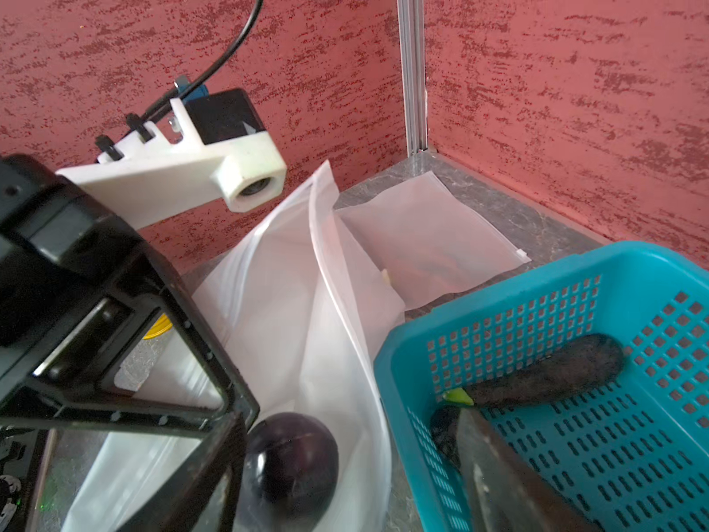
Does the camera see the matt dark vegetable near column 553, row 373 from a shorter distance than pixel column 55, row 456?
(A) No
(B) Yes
B
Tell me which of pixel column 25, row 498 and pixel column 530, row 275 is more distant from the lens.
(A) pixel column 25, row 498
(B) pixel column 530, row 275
A
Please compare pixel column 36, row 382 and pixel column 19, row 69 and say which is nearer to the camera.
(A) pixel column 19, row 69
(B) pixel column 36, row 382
B
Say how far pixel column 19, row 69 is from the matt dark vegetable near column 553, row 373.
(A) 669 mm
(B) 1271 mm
A
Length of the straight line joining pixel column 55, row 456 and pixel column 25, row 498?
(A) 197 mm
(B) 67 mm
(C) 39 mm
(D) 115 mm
C
